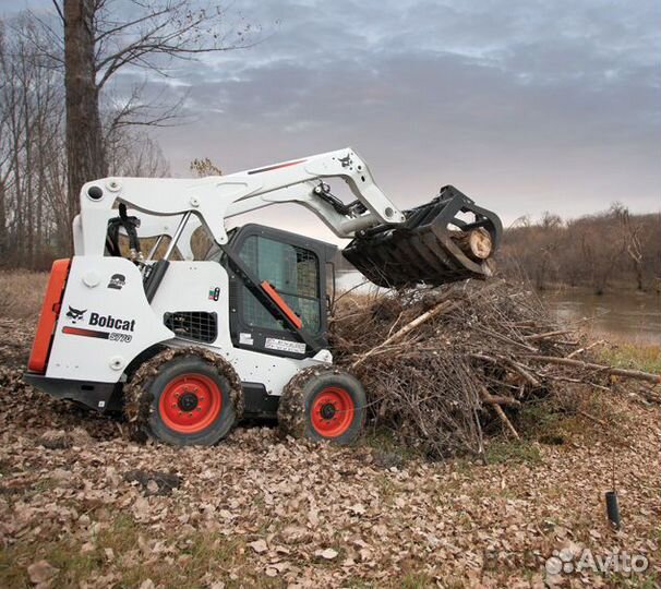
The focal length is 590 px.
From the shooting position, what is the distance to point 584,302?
101 ft

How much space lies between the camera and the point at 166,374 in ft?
17.4

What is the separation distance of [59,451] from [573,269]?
35.9 metres

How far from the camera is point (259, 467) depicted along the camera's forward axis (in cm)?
507

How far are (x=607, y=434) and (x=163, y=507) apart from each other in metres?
5.40

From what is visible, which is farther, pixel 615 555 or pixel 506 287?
pixel 506 287

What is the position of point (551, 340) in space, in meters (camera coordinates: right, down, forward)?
(2.93, 0.62, 7.88)

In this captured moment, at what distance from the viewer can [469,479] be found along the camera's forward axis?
554 cm

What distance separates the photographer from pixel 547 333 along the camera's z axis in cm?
773

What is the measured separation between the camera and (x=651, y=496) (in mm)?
5535

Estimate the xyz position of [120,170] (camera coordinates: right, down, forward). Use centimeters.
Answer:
(-976, -575, 2758)

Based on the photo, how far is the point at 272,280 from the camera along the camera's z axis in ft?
20.7

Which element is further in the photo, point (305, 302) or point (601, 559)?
point (305, 302)

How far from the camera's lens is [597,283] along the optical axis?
37.0 m

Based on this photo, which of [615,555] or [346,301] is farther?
[346,301]

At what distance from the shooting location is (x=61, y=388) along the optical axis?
5078 mm

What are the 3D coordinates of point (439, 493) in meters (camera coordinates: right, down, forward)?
(0.93, 1.70, 5.06)

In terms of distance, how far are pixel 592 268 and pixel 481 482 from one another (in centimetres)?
3470

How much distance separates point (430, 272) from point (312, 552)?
13.5 feet

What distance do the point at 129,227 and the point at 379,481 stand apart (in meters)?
3.44

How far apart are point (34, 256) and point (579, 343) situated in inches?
1129

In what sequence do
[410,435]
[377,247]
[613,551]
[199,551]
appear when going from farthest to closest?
[377,247] → [410,435] → [613,551] → [199,551]

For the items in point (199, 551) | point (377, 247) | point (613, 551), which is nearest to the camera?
point (199, 551)
